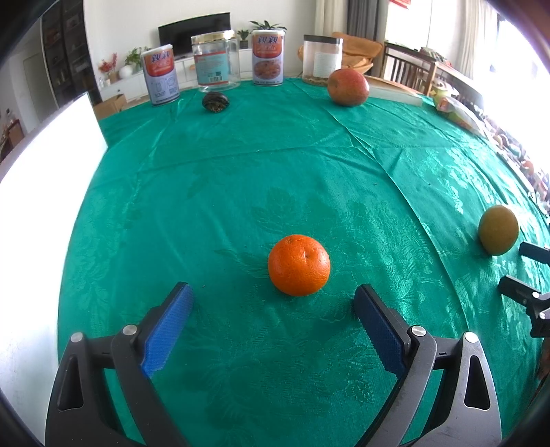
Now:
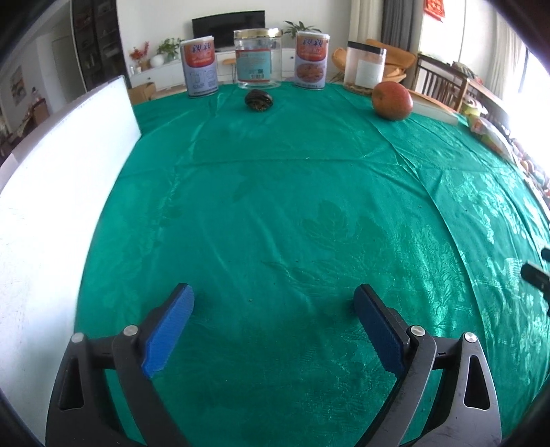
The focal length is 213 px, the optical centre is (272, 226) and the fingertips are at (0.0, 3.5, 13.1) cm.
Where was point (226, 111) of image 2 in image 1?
[185, 115]
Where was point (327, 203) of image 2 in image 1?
[276, 190]
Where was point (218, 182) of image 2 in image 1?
[174, 182]
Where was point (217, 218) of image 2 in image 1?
[173, 215]
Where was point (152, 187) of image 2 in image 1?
[117, 195]
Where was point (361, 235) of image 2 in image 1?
[310, 216]
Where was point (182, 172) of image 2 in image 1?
[143, 177]
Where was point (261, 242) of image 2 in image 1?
[212, 232]
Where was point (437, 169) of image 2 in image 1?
[397, 147]
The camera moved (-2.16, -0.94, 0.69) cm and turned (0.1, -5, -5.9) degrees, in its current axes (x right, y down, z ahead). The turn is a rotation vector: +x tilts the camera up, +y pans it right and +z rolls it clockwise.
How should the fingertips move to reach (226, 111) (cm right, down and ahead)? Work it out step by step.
Match in image 1: (185, 115)
Lens distortion: too large to triangulate
Depth: about 26.6 cm
Right of the camera: about -6.5 cm
Down from the camera: about -16.4 cm
From the fingertips = (right, down, depth) - fingertips = (-6.5, -16.4, 26.6) - (0.0, 3.5, 13.1) = (-6.5, -19.9, 13.5) cm
Between the fingers? no
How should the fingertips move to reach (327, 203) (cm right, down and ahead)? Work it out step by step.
Match in image 1: (276, 190)
Lens distortion: small
With the camera's turn undone = (276, 190) rotated by (-0.1, 5, 5.9) degrees = (298, 192)
Disparity in x = 298 - 327 = -29 px
Pixels from centre = 298 - 272 = 26 px
Depth = (focal length * move right - pixels from centre * move ahead) / disparity = (213 * (-2.16) - 26 * 0.69) / (-29) = (-460.08 - 17.94) / (-29) = -478.02 / (-29) = 16.5 cm
Right of the camera = (x - centre x) * depth / focal length = (327 - 272) * 16.5 / 213 = 4.3 cm
Down from the camera = (y - centre y) * depth / focal length = (203 - 226) * 16.5 / 213 = -1.8 cm
From the fingertips = (right, down, depth) - fingertips = (4.3, -1.8, 16.5) - (0.0, 3.5, 13.1) = (4.3, -5.3, 3.4) cm
Between the fingers? no
